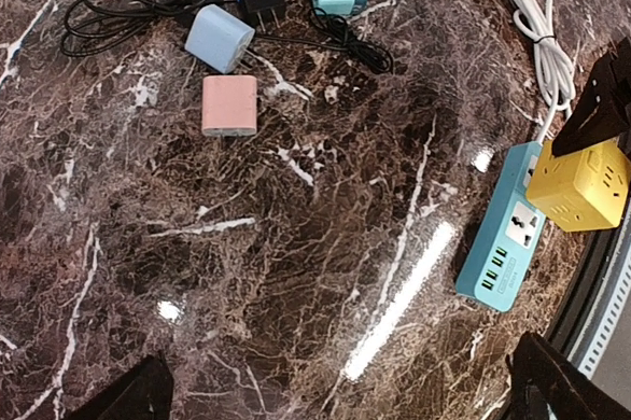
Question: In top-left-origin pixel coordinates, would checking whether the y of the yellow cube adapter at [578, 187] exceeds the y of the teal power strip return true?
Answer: no

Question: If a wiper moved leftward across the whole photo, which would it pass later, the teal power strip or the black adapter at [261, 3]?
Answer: the black adapter

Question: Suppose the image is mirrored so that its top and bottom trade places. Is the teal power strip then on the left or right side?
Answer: right

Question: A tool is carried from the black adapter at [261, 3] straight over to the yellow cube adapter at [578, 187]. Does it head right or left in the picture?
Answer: right

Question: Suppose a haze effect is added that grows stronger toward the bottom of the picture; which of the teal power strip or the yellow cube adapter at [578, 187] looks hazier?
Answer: the teal power strip

